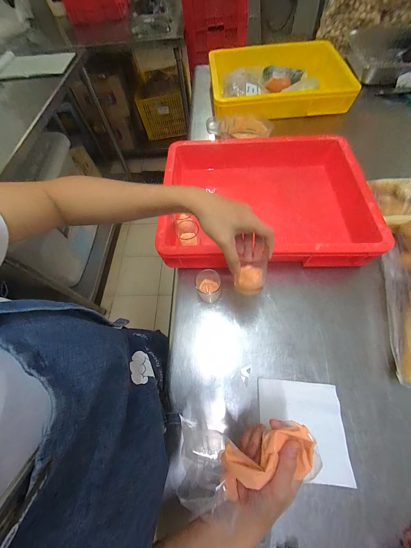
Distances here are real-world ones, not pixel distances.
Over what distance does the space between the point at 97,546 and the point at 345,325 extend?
0.431 meters

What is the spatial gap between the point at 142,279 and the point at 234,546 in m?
1.302

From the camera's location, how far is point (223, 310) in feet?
1.378

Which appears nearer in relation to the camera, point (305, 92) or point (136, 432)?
point (136, 432)

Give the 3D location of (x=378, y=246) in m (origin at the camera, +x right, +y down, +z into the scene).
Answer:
(0.320, -0.051, 0.380)

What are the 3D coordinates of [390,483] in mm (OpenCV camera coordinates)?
(261, 294, 290)

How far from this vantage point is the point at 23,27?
50.90 inches

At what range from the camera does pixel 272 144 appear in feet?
1.782

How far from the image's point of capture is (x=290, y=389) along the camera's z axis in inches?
13.65

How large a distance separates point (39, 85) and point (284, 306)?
1415 millimetres

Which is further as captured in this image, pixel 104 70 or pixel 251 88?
pixel 104 70

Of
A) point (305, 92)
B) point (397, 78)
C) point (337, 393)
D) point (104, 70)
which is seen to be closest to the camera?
point (337, 393)

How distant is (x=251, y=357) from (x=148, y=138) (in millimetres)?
2171

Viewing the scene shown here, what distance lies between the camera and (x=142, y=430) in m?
0.211

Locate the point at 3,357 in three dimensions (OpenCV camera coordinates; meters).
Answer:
(-0.136, 0.056, 0.139)

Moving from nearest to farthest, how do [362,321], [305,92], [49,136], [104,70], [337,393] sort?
[337,393], [362,321], [305,92], [49,136], [104,70]

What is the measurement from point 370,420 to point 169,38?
1.881 metres

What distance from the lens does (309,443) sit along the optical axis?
0.665 feet

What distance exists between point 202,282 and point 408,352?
1.183 ft

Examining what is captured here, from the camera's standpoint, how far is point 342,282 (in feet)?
1.409

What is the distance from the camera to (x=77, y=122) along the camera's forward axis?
4.661ft

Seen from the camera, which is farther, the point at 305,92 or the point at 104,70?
the point at 104,70

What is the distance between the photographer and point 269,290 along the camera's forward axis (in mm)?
424
